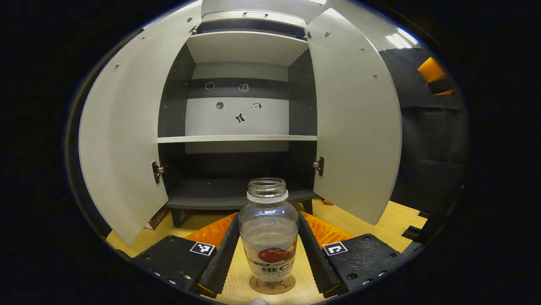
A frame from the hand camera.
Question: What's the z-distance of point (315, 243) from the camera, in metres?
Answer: 0.083m

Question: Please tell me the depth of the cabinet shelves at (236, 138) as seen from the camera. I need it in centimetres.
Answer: 31.9cm

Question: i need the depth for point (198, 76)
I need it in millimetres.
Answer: 458mm

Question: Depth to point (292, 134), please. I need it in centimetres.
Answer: 59.6cm

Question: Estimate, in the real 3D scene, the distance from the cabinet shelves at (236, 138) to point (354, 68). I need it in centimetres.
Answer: 35.5cm

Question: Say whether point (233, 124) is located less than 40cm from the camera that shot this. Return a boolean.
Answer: false

